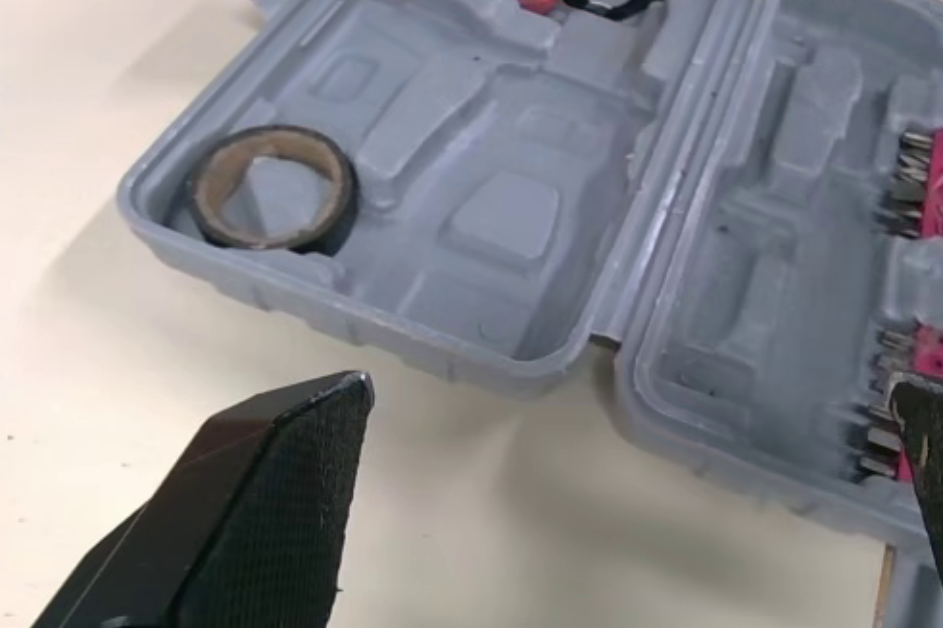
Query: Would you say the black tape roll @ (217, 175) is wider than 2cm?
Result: Yes
